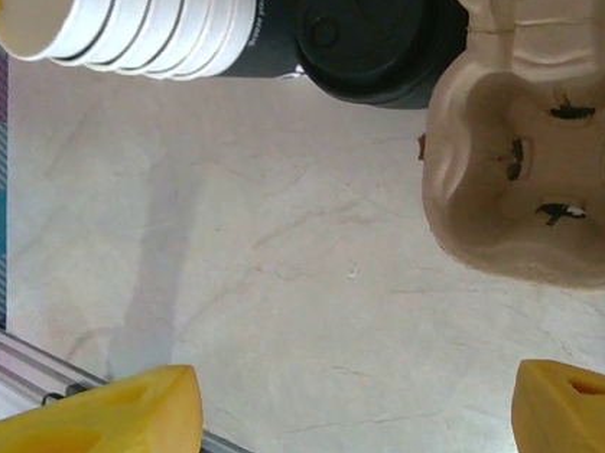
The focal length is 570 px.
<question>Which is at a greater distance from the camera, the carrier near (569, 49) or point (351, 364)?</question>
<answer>My answer is point (351, 364).</answer>
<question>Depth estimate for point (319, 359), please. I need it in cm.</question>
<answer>Looks like 42.2 cm.</answer>
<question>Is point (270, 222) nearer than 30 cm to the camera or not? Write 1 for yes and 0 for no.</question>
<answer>0</answer>
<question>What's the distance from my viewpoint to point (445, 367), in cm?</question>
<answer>About 35.7 cm from the camera.</answer>
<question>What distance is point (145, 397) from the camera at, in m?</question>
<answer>That's 0.081 m.</answer>
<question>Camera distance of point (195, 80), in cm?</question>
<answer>About 48.3 cm.</answer>
